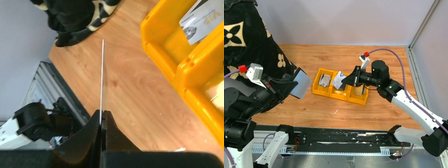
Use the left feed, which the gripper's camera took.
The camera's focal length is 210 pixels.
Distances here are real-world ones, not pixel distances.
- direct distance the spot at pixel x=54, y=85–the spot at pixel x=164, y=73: 0.43 m.
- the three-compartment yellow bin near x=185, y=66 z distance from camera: 0.29 m.
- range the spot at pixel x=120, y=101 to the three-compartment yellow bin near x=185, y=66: 0.21 m.
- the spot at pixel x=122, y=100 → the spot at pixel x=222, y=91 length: 0.21 m.
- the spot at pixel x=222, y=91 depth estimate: 0.33 m.
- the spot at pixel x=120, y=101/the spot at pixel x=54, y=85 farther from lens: The spot at pixel x=54, y=85.
